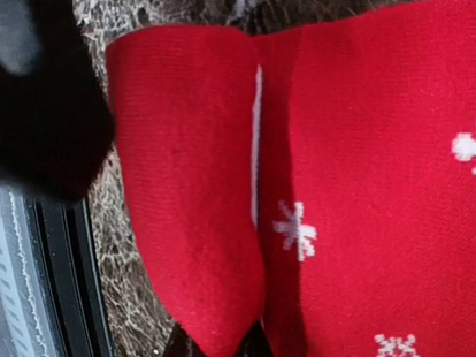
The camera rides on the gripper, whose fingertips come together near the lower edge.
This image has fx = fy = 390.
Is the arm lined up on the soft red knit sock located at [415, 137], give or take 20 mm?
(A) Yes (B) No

(B)

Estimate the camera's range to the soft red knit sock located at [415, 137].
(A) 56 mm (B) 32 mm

(A)

